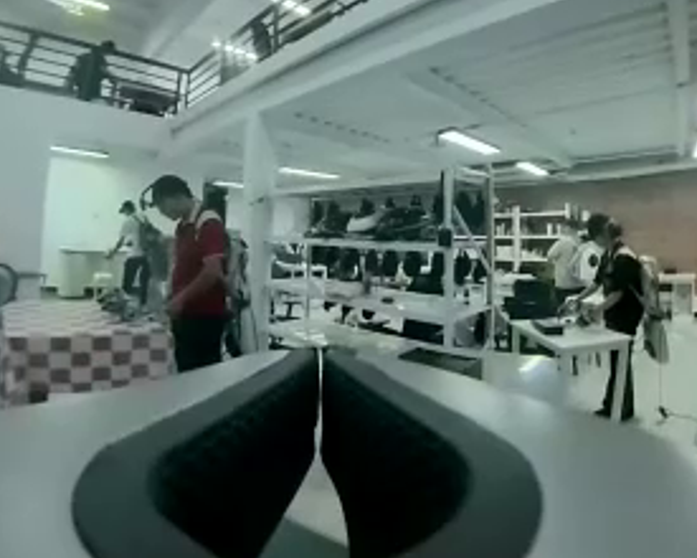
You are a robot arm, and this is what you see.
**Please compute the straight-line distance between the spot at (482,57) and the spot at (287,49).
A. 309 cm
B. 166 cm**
B.

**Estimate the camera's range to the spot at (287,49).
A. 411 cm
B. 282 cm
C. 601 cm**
B.

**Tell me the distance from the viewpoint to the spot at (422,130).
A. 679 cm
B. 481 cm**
B.

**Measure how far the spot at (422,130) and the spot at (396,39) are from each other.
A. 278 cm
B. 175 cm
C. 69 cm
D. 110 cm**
A.

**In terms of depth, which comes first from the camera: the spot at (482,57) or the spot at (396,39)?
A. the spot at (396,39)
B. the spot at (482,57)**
A.

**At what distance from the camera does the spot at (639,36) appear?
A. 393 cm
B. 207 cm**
B.

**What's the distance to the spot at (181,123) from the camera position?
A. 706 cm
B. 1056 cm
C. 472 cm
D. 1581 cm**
C.

